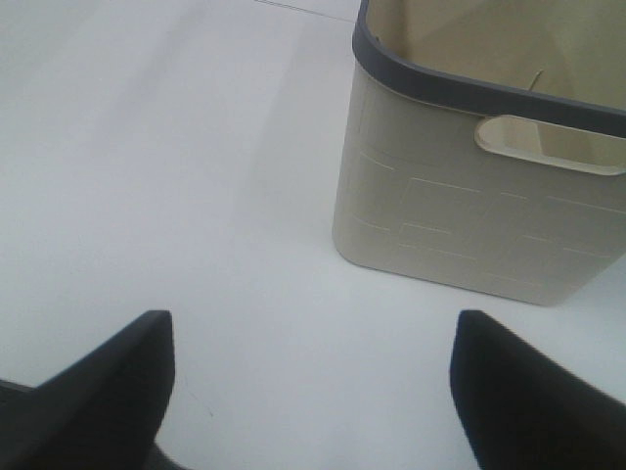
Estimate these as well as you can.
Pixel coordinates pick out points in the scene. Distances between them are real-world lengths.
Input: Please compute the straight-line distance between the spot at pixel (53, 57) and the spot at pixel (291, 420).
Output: 48.5 cm
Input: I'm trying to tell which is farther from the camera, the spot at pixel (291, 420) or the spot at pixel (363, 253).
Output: the spot at pixel (363, 253)
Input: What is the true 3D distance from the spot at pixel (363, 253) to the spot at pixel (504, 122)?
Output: 16.2 cm
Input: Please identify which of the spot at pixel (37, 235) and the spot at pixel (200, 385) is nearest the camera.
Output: the spot at pixel (200, 385)
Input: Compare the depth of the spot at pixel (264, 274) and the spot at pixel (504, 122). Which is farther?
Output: the spot at pixel (264, 274)
